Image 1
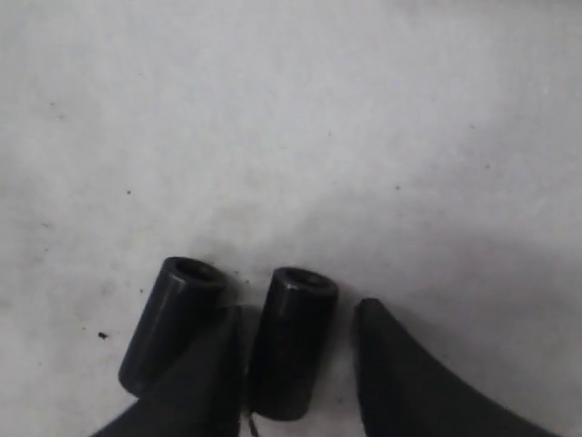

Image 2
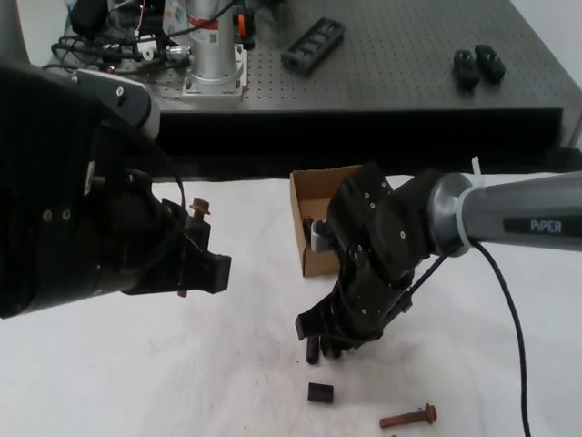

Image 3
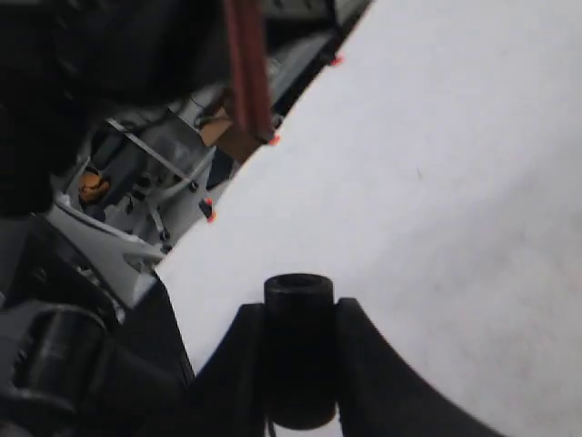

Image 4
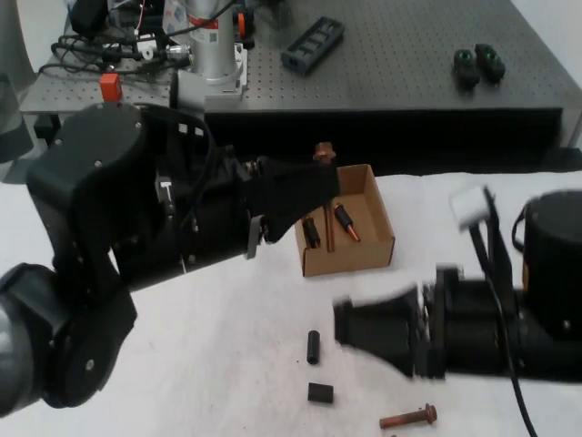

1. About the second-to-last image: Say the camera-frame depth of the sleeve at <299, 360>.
About 0.102 meters
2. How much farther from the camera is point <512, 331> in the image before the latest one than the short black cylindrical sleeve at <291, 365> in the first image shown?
0.174 meters
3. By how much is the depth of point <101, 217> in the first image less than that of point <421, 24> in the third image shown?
0.426 meters
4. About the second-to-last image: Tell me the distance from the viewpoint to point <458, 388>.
About 0.291 meters
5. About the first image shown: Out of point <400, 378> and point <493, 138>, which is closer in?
Point <400, 378>
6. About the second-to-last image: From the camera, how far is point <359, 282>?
About 0.395 meters
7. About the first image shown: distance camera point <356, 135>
About 0.123 meters
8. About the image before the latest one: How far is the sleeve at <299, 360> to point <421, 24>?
About 0.550 meters
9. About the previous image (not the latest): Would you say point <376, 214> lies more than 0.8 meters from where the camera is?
No
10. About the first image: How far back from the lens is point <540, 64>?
About 0.115 meters
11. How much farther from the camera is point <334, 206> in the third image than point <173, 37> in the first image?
0.352 meters
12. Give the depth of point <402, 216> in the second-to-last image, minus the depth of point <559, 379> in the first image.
0.283 meters
